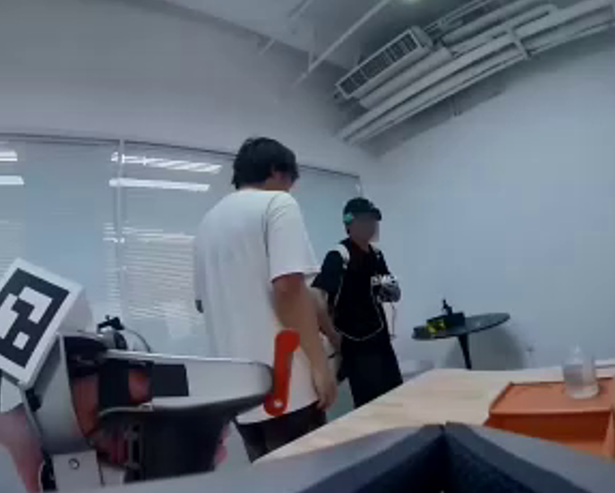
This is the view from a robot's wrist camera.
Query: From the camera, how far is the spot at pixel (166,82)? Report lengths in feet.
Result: 8.1 feet.
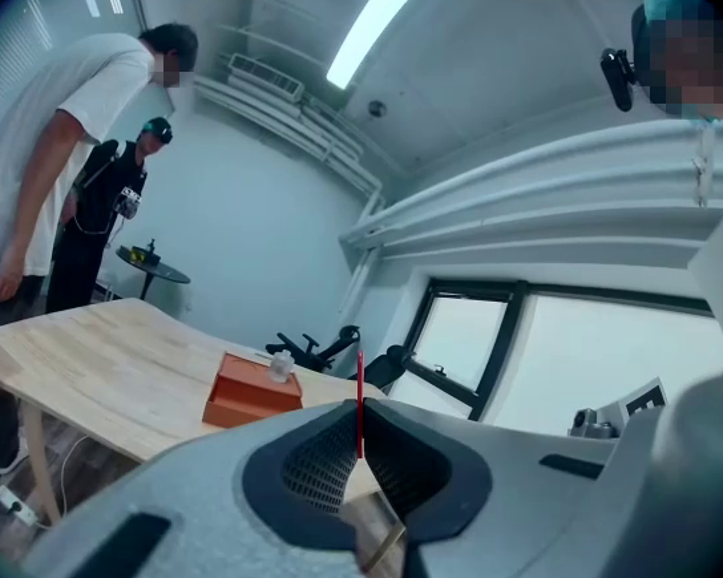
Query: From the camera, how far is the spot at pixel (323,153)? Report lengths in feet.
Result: 7.1 feet.
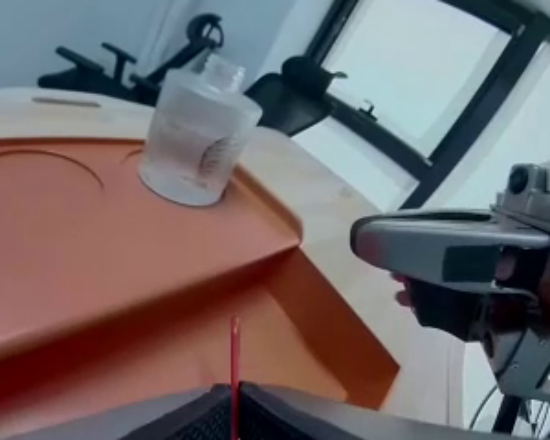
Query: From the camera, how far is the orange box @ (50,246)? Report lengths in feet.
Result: 0.3 feet.
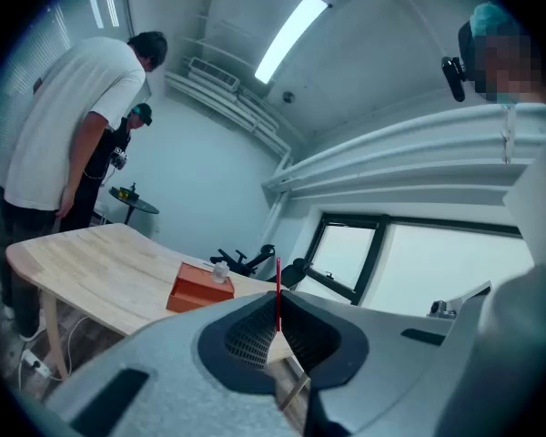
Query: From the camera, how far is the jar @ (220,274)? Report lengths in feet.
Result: 1.8 feet.
